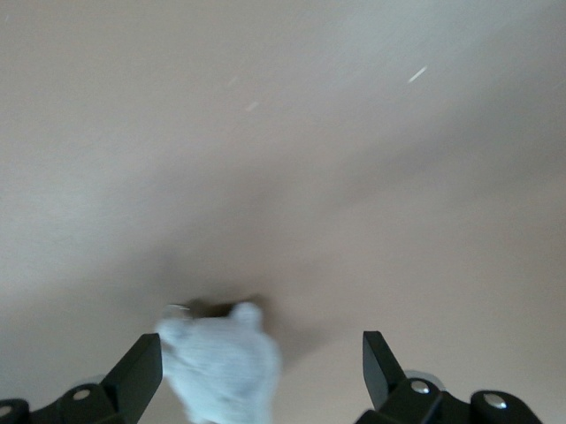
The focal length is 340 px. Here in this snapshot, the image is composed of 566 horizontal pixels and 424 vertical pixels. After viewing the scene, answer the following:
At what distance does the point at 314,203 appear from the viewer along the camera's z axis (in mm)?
298

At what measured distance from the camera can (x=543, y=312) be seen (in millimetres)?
322

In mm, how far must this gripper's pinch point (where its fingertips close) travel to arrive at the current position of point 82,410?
82

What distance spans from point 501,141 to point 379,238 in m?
0.13

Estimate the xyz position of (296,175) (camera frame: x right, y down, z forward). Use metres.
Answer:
(0.010, -0.032, 0.292)

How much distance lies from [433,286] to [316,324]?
11.6 cm

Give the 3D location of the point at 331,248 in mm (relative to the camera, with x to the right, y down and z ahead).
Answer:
(42, 32, 309)

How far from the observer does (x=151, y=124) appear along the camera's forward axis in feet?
0.93

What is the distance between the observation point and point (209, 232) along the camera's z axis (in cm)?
30.8

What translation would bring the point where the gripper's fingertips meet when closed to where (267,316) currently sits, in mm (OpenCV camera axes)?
(-6, 40, 166)

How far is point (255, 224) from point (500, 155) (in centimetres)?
21.5

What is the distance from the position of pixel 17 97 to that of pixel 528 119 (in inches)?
16.46

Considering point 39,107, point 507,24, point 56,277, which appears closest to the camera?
point 507,24

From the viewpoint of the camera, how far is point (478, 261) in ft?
1.01

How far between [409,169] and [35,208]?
330mm

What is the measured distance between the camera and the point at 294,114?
0.913 feet

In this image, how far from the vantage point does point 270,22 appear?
26.0 centimetres

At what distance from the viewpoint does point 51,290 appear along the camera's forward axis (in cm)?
32.5

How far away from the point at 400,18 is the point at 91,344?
407mm

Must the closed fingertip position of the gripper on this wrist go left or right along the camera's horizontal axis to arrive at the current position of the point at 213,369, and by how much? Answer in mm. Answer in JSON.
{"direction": "left", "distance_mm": 47}

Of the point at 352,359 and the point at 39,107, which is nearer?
the point at 39,107

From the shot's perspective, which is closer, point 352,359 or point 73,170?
point 73,170

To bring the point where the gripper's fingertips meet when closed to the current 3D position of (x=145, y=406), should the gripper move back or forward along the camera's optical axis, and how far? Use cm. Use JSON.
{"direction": "back", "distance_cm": 3.2}

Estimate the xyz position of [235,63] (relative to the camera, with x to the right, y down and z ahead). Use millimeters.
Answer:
(-39, -119, 268)

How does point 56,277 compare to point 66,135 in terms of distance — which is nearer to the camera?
point 66,135

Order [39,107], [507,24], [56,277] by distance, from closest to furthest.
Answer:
[507,24]
[39,107]
[56,277]

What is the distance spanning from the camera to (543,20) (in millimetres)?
256
